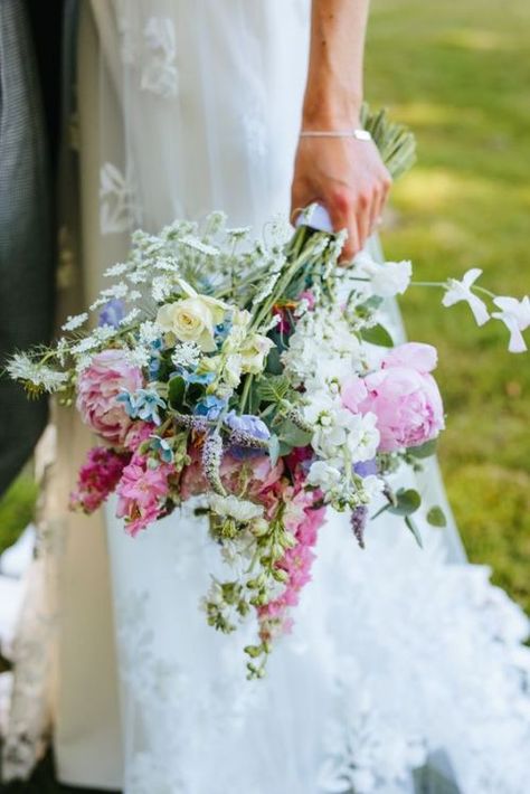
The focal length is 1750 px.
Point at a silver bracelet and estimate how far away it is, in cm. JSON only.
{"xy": [337, 133], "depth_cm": 159.5}
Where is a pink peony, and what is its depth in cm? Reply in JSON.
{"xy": [405, 397], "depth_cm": 140.9}
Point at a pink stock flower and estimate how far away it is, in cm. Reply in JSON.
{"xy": [294, 559], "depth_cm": 145.5}
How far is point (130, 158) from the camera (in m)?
1.70
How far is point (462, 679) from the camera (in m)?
1.90
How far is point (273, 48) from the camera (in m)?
1.67
